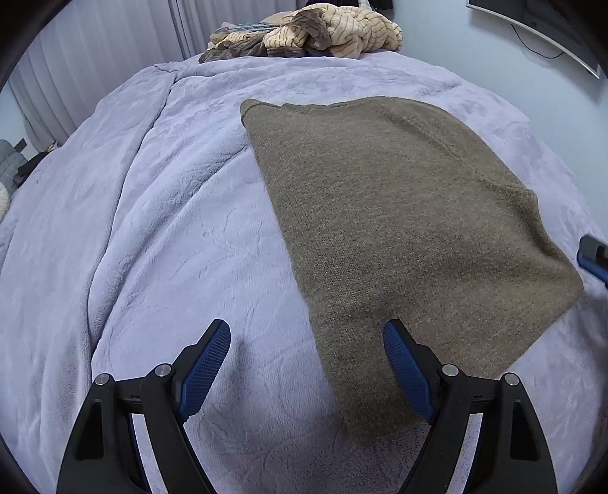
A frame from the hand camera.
the lavender bed at column 151, row 227 z distance from camera: 185 mm
the olive sweater at column 399, row 227 z-depth: 123 mm
